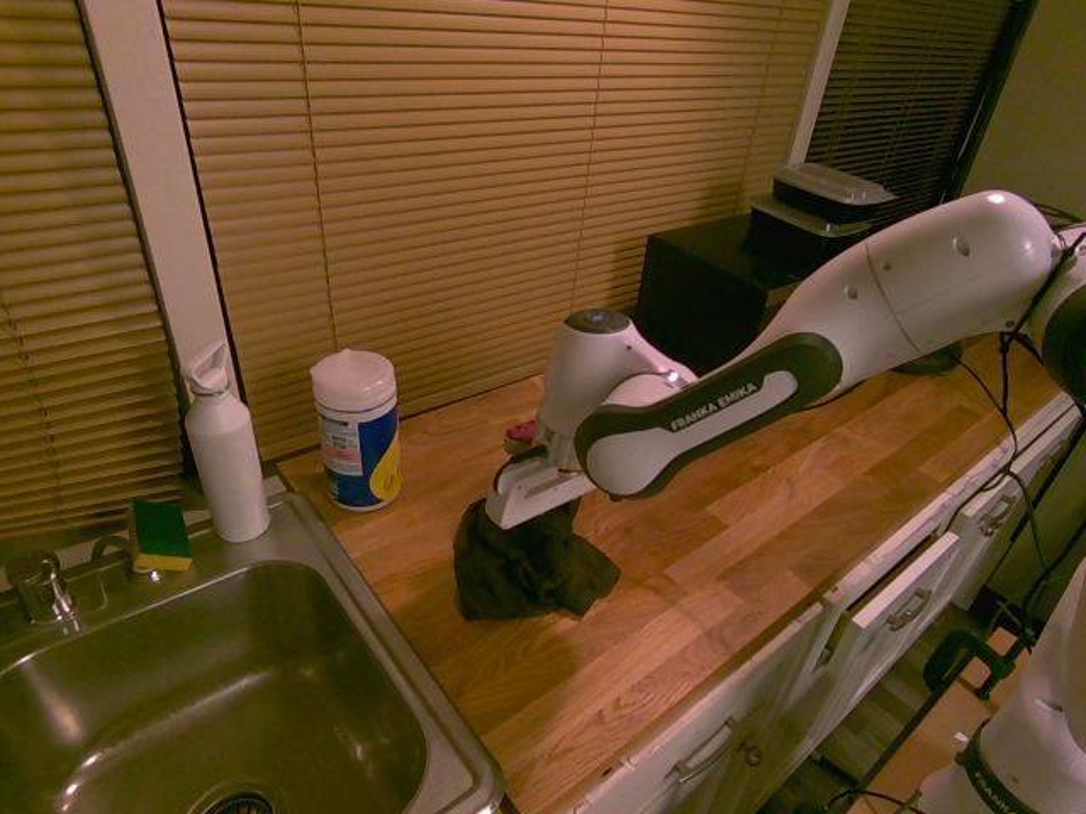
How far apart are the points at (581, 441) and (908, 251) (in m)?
0.321
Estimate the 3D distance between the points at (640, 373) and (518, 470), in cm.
17.9
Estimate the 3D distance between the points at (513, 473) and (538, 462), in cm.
3.5
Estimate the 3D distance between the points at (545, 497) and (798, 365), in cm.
36.2
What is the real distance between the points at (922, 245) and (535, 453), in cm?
43.1
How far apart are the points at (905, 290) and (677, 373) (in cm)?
23.6
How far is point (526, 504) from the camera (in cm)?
79.3
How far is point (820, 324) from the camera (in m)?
0.550
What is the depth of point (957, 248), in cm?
50.3
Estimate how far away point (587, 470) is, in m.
0.657
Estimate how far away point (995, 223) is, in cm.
49.2
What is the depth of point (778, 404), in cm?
56.5
